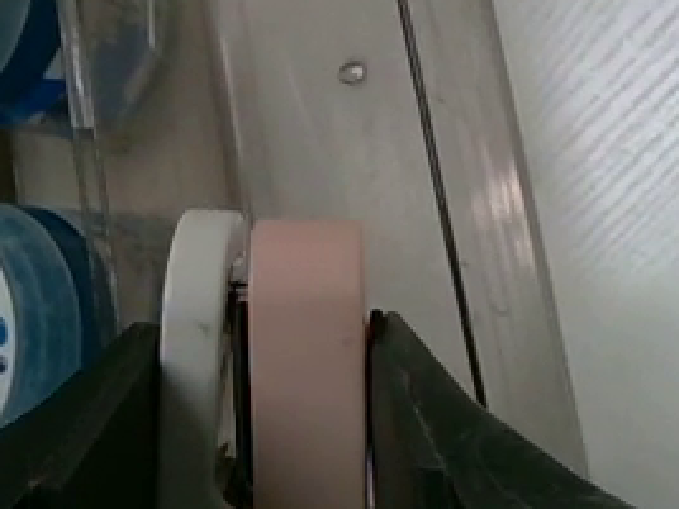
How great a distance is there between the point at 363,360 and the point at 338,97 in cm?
13.9

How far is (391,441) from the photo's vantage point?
0.106 metres

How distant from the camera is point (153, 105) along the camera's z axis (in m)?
0.248

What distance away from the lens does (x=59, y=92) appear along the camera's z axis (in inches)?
10.10

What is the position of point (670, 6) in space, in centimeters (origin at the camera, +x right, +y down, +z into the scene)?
(7.5, -5.6, 22.6)

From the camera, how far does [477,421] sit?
0.335 ft

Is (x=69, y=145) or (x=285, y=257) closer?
(x=285, y=257)

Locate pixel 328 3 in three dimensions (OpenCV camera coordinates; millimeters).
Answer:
(-3, -66, 262)

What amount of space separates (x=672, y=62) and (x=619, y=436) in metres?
0.085

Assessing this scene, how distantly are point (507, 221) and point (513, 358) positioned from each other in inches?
1.26

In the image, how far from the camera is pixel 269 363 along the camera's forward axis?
130 millimetres

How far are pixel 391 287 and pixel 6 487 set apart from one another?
17.2 cm

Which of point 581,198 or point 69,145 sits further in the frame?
point 69,145

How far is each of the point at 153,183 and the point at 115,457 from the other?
0.473 feet

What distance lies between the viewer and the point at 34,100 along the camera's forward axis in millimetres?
254

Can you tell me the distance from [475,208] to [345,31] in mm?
59

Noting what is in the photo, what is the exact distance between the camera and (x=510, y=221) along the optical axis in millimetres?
238

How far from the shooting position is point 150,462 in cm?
12.4

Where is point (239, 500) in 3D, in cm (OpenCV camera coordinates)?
(-1.3, 3.3, 13.4)

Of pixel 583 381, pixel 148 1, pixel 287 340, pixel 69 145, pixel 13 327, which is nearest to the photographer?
pixel 287 340

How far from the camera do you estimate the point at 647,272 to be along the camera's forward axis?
226 millimetres

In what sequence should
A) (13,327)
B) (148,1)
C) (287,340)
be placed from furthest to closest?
1. (148,1)
2. (13,327)
3. (287,340)
